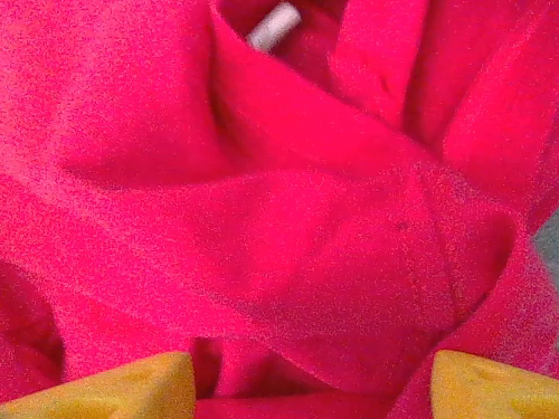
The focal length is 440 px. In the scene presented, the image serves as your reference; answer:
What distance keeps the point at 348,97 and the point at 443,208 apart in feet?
0.146

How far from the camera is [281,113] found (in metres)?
0.129

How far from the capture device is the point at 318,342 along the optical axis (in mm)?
121

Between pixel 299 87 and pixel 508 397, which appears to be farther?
pixel 299 87

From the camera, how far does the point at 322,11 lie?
0.134 metres

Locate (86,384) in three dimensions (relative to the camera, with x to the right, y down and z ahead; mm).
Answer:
(-33, 30, 77)

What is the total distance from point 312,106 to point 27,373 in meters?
0.154

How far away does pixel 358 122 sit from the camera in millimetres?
121

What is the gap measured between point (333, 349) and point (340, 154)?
5.5 centimetres

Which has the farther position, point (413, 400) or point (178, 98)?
point (178, 98)

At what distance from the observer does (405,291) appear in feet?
0.356

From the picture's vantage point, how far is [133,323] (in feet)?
0.531

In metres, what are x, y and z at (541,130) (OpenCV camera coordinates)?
(0.069, -0.021, 0.110)

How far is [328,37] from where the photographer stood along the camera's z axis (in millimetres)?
134

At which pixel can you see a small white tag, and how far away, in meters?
(274, 26), 0.133 meters

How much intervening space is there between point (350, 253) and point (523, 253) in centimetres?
4.1

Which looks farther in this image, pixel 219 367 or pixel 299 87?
pixel 219 367

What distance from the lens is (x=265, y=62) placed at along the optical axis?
124mm
